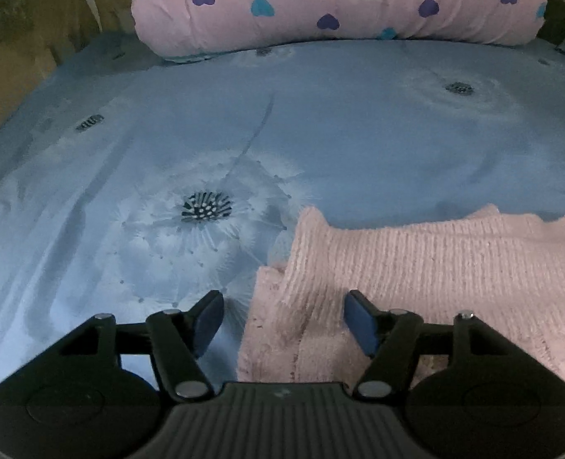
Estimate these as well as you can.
I need to know which is nearer the camera, the blue dandelion-print bedsheet seen at x=202, y=151 or the pink knitted sweater seen at x=471, y=272.
pink knitted sweater
Of the two, the spot at x=401, y=161 and the spot at x=271, y=372, which one is farther back?
spot at x=401, y=161
Please tell me whether the spot at x=177, y=302 or the spot at x=87, y=147 is farther from the camera.
spot at x=87, y=147
Checking: how far is the spot at x=248, y=136 from my camera right now? In meters, please. Leave out the unit.
0.313
